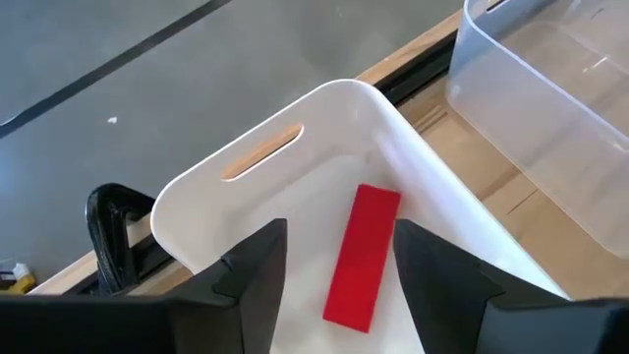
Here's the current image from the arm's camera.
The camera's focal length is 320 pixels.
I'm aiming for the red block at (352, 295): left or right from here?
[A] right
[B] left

[A] right

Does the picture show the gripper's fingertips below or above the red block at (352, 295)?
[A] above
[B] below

[A] above

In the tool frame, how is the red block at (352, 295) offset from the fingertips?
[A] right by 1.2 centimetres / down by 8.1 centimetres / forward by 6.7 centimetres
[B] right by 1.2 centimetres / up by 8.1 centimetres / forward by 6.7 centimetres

[A] right by 1.2 centimetres / down by 8.1 centimetres / forward by 6.7 centimetres

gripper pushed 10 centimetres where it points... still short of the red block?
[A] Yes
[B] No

[B] No

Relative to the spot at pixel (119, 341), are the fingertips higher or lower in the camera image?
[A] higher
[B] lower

[A] higher

